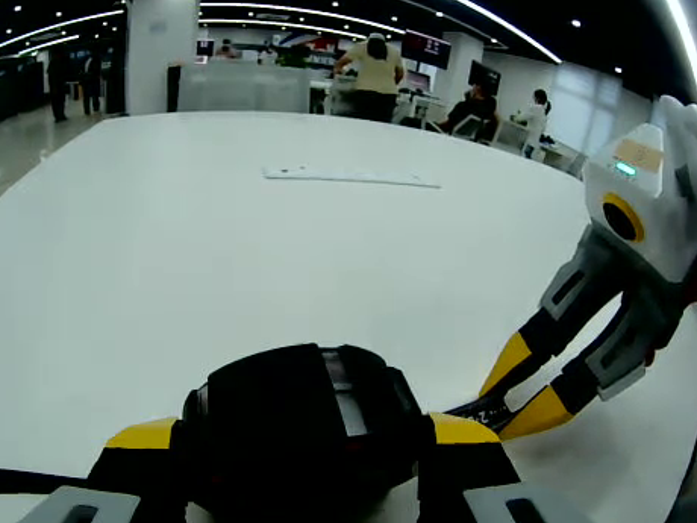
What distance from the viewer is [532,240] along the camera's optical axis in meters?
0.416

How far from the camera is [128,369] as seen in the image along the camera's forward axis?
15.0cm

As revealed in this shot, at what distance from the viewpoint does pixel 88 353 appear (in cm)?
14.7

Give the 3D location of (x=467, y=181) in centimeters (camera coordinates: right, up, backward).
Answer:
(23.6, 15.6, -58.7)

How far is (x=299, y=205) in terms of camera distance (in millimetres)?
358

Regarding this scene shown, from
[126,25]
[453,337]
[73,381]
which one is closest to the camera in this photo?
[73,381]

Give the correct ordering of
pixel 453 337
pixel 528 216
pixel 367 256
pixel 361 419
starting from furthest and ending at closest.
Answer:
pixel 528 216, pixel 367 256, pixel 453 337, pixel 361 419

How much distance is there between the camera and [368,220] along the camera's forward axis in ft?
1.174

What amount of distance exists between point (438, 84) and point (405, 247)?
6981 mm

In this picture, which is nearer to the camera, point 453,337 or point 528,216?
point 453,337

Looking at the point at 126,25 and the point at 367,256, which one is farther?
the point at 126,25

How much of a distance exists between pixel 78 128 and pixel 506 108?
766.6 centimetres

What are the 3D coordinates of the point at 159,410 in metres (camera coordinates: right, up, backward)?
(-0.099, -0.081, -0.137)

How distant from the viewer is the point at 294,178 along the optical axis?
42.6 cm

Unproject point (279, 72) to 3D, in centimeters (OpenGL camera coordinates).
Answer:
(-22.9, 67.0, -97.1)

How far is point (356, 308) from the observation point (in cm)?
23.5

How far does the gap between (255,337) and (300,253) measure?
103mm

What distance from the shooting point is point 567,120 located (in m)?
4.653

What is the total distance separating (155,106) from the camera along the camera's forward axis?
156.76 inches

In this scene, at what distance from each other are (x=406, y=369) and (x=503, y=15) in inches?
247.76

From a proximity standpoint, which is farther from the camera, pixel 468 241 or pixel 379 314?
pixel 468 241

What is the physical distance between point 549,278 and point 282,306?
311 millimetres

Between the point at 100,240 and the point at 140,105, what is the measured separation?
530.1 cm
